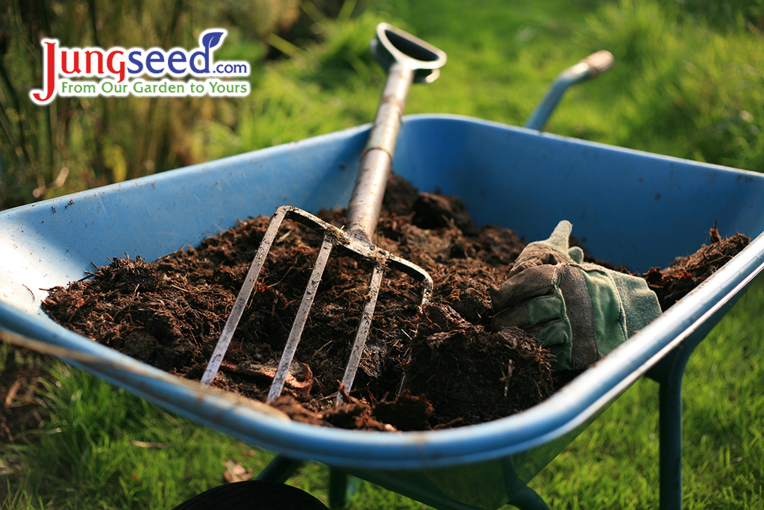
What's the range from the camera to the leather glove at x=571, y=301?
86.9 cm
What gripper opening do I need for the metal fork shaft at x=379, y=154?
4.3 cm
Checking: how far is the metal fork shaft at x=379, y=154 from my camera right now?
110.8 cm
